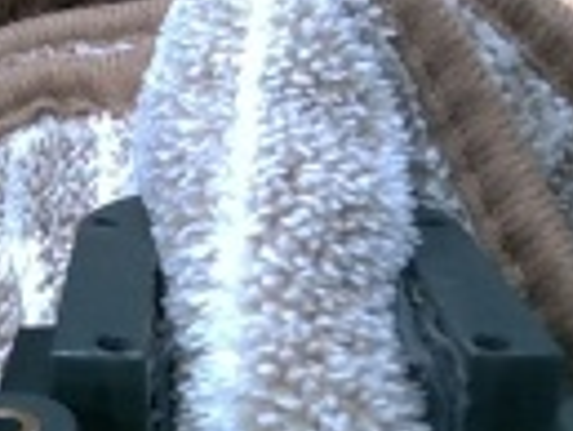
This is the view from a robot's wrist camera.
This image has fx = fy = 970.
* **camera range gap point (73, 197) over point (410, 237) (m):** 0.04
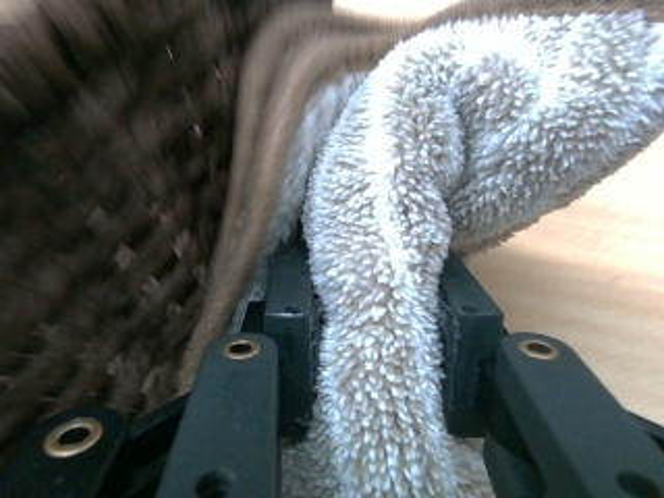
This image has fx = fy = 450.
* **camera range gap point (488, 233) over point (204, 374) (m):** 0.03
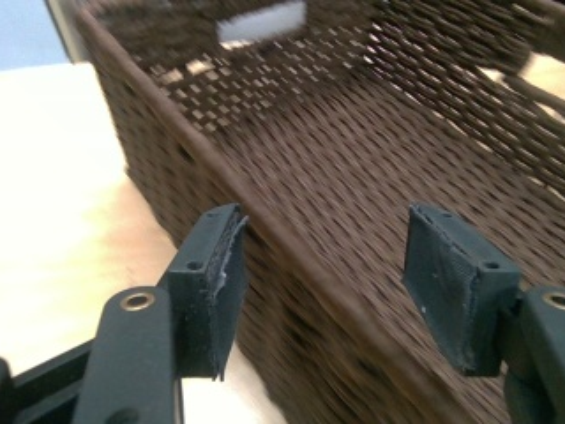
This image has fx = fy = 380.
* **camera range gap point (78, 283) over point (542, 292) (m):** 0.16
